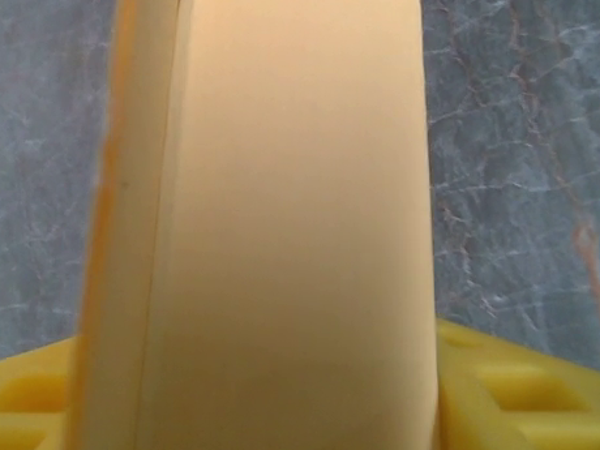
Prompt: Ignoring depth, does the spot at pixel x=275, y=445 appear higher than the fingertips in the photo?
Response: no

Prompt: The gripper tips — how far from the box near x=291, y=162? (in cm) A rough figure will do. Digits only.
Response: 5

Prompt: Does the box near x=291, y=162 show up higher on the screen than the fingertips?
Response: yes

